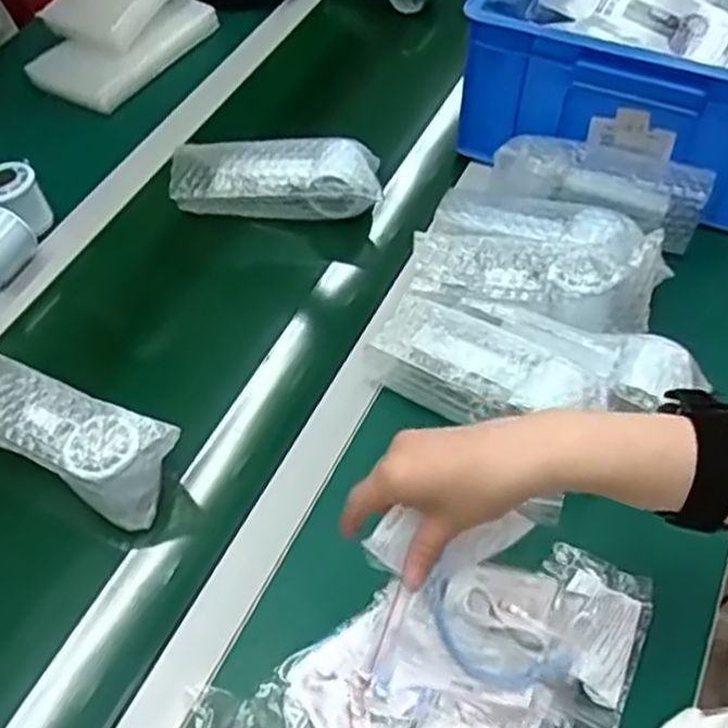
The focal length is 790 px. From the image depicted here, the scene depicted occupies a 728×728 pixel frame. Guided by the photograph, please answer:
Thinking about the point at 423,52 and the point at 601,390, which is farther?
the point at 423,52

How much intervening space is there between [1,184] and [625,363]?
1.980 feet

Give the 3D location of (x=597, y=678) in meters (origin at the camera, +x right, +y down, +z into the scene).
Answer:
(0.156, 0.211, 0.529)

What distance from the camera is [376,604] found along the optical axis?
0.56m

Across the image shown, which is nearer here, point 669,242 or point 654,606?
point 654,606

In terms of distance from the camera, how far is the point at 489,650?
471 mm

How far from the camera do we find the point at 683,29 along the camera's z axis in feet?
2.76

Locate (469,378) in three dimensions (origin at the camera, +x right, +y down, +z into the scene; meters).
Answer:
(0.085, 0.012, 0.638)

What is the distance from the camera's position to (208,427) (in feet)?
4.09

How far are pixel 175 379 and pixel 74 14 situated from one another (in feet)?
1.74

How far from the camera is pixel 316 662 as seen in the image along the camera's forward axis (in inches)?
20.76

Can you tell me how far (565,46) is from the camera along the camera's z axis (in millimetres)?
723

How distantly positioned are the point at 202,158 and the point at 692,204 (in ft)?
1.53

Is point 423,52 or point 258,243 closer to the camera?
point 258,243

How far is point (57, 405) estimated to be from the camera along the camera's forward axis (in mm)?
600

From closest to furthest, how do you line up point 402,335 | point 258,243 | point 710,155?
point 402,335 < point 710,155 < point 258,243

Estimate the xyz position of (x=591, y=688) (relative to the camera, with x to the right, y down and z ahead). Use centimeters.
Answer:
(15.2, 21.7, 52.8)

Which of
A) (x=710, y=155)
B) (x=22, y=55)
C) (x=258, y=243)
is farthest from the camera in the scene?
(x=22, y=55)

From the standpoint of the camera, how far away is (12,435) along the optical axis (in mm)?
585

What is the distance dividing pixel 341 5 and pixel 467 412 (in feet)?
2.23

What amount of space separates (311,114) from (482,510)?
0.91 metres

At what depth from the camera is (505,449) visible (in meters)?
0.41

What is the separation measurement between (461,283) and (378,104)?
1.985 ft
